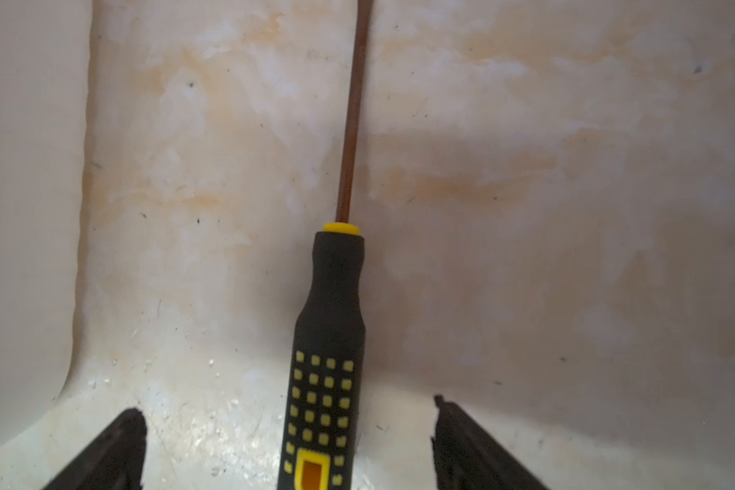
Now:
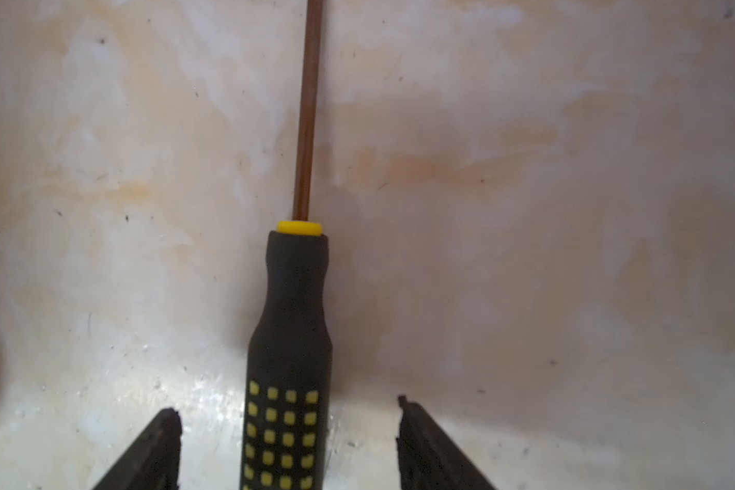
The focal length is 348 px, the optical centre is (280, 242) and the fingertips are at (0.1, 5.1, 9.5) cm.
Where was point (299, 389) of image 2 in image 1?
[338, 358]
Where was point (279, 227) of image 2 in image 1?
[324, 228]
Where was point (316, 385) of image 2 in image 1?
[352, 356]
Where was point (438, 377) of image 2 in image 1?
[459, 367]
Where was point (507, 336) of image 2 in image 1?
[521, 333]
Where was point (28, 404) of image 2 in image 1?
[100, 376]
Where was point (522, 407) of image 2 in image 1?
[537, 399]
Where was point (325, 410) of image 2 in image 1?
[358, 380]
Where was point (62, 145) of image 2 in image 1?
[152, 162]
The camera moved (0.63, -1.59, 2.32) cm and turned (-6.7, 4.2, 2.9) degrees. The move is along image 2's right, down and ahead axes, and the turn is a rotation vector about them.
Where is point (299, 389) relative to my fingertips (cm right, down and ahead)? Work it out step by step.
Same point in image 1: (338, 358)
Lens distortion: small
Without the rotation = (338, 358) rotated by (6.7, -4.2, -2.9) degrees = (315, 311)
Parallax in y = 311 − 389 = -78 px
Pixels from centre = 311 − 242 = 69 px
Depth = (focal length × move down − pixels from centre × move ahead) / parallax = (348 × (-1.59) − 69 × 2.32) / (-78) = (-553.32 − 160.08) / (-78) = -713.4 / (-78) = 9.1 cm
Right of the camera ≈ 0.5 cm
Down from the camera ≈ 3.6 cm
From the fingertips = (right, down, depth) − fingertips = (0.5, 3.6, 9.1) − (0.1, 5.1, 9.5) = (0.4, -1.5, -0.4) cm
Would the fingertips close on that exact spot? maybe
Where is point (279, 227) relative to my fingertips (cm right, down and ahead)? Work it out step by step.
Same point in image 1: (324, 228)
Lens distortion: small
Without the rotation = (324, 228) rotated by (6.7, -4.2, -2.9) degrees = (297, 185)
Parallax in y = 185 − 227 = -42 px
Pixels from centre = 185 − 242 = -57 px
Depth = (focal length × move down − pixels from centre × move ahead) / parallax = (348 × (-1.59) − (-57) × 2.32) / (-42) = (-553.32 − (-132.24)) / (-42) = -421.08 / (-42) = 10.0 cm
Right of the camera = (x − centre x) × depth / focal length = (279 − 280) × 10.0 / 348 = 0.0 cm
Down from the camera = (y − centre y) × depth / focal length = (227 − 242) × 10.0 / 348 = -0.4 cm
From the fingertips = (right, down, depth) − fingertips = (0.0, -0.4, 10.0) − (0.1, 5.1, 9.5) = (-0.1, -5.5, 0.5) cm
Would the fingertips close on that exact spot? no
